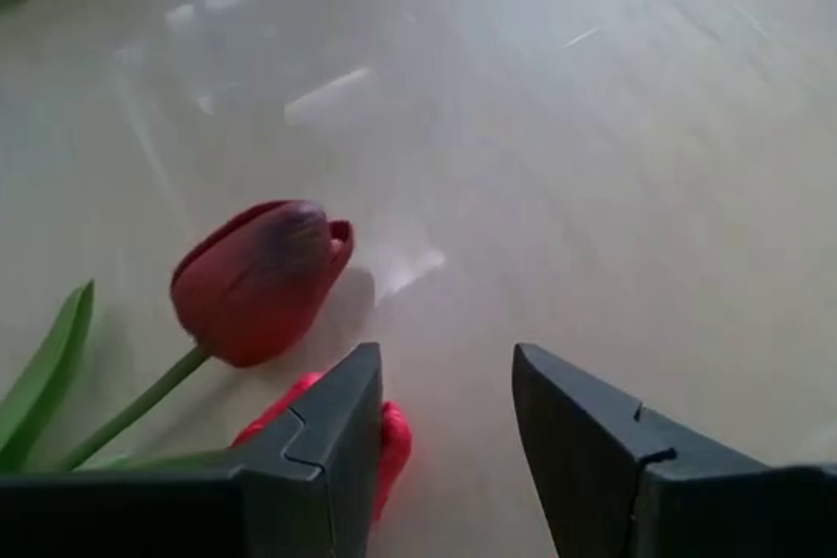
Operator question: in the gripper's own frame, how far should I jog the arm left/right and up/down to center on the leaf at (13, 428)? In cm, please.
10.8 cm to the left, 2.2 cm down
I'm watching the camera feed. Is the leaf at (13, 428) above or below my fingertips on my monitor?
below
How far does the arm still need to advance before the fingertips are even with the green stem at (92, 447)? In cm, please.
0.6 cm
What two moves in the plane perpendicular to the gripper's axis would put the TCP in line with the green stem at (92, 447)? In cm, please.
9.0 cm to the left, 2.8 cm down
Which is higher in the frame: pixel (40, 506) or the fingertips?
the fingertips
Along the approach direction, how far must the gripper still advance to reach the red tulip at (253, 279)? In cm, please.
0.8 cm
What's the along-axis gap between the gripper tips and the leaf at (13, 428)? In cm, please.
0.6 cm
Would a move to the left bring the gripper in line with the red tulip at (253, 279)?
yep
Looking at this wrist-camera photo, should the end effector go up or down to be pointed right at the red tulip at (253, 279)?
up
